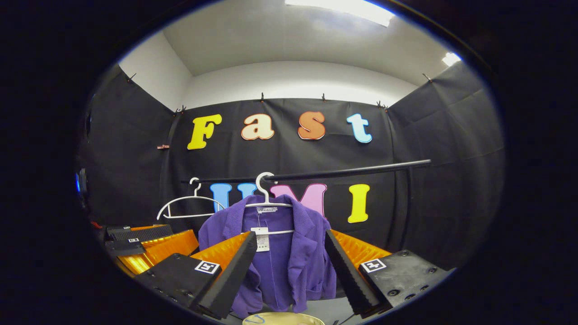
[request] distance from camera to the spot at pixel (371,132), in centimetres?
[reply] 101.1 centimetres
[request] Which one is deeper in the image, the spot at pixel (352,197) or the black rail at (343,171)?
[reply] The spot at pixel (352,197)
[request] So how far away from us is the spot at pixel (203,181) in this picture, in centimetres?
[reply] 49.8 centimetres
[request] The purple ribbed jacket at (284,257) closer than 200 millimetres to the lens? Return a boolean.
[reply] False
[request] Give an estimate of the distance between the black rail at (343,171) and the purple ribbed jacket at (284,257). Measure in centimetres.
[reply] 31.0 centimetres
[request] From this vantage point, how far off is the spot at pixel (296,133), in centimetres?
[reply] 96.4 centimetres
